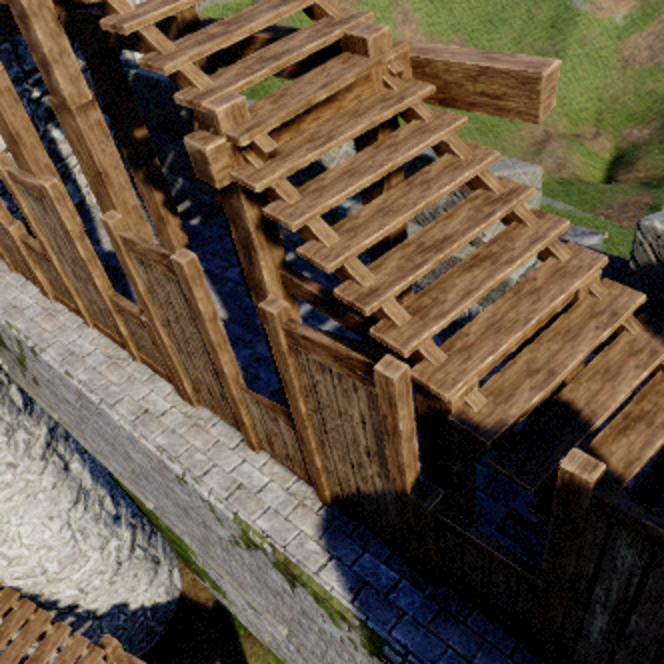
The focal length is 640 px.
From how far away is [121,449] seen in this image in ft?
25.0

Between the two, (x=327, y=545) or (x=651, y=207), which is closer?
(x=327, y=545)

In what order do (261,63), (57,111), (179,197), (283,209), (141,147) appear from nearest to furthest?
(283,209) → (261,63) → (57,111) → (141,147) → (179,197)

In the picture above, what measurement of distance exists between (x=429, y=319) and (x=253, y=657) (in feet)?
40.7

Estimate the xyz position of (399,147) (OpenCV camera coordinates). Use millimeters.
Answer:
(507, -1380, 4877)

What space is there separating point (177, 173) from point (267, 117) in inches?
288

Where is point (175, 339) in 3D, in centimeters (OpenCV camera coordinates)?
(-140, 7, 576)

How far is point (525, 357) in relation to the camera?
14.5 ft

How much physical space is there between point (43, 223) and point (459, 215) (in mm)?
4259

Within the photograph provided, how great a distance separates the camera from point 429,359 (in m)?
4.22

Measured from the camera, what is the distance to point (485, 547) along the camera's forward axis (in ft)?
12.7

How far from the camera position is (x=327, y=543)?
203 inches

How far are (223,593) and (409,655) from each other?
10338 mm

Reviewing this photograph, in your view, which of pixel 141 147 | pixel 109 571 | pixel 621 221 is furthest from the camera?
pixel 621 221

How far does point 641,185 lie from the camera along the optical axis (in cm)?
3812

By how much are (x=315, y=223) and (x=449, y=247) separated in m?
0.96

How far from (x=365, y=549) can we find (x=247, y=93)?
44.0 metres

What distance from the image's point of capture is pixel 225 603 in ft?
48.0

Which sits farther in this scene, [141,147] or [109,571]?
[109,571]

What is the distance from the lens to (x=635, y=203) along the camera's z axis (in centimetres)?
3569

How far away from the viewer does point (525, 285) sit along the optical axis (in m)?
4.66

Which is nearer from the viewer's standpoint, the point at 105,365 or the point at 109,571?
the point at 105,365

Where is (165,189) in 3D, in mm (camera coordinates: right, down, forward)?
(-2466, -2095, 9640)
